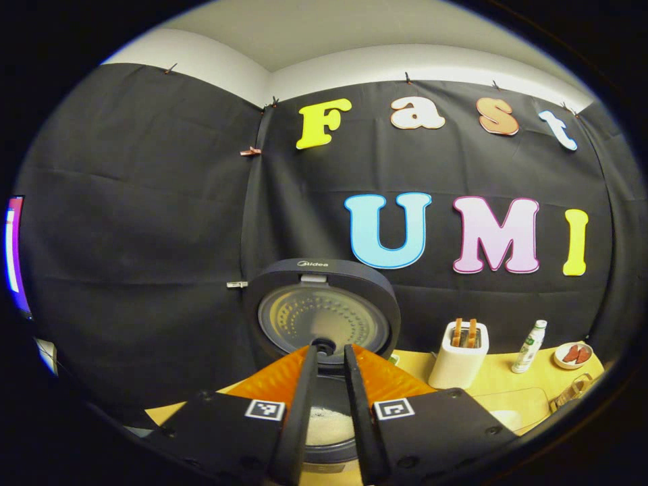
The surface at <175, 300> and the surface at <289, 316> sit about 64.7 centimeters from each other.
The surface at <155, 264> and the surface at <364, 216> sit about 83.1 centimeters from each other.
The surface at <169, 150> and the surface at <438, 312> sit about 127.0 centimeters from each other.
